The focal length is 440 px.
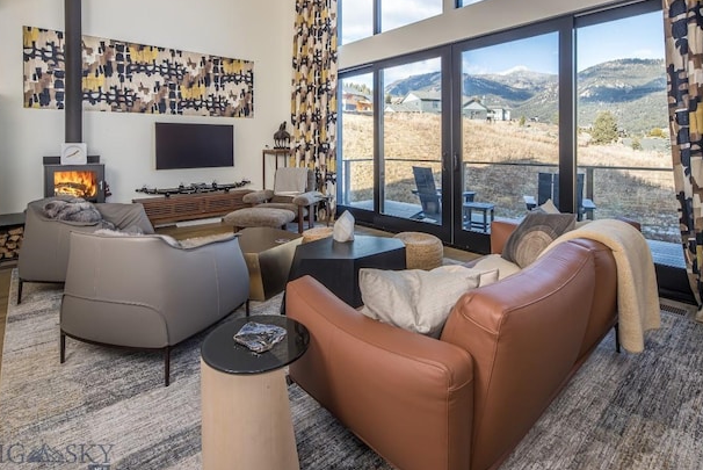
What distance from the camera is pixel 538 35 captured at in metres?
4.26

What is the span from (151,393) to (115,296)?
0.52 m

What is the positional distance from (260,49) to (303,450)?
257 inches

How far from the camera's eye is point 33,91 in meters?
5.00

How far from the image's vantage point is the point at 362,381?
4.59 ft

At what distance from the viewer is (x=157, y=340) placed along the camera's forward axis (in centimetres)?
222

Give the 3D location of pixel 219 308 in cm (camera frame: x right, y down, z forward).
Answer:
(-77, 43, 256)

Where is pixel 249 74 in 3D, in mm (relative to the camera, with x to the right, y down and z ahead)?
(-1578, -2487, 6821)

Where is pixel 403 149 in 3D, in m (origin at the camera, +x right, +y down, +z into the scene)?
(0.69, -1.14, 5.87)

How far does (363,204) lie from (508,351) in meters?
5.51

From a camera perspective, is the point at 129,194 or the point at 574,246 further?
the point at 129,194

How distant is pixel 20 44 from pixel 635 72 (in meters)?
6.24

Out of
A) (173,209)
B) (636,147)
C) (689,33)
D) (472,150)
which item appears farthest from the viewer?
(173,209)

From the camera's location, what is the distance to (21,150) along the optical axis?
4973 mm

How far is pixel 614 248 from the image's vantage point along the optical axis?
82.2 inches

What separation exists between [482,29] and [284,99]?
363cm

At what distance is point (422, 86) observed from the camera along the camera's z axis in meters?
5.51

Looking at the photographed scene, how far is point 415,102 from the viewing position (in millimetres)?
5624

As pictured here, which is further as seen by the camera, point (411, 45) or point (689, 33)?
point (411, 45)

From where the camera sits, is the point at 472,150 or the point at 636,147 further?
the point at 472,150

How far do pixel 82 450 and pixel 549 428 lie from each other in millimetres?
1930

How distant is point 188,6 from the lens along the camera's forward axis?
6.09m

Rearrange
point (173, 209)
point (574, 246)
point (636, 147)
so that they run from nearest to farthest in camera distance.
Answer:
point (574, 246), point (636, 147), point (173, 209)
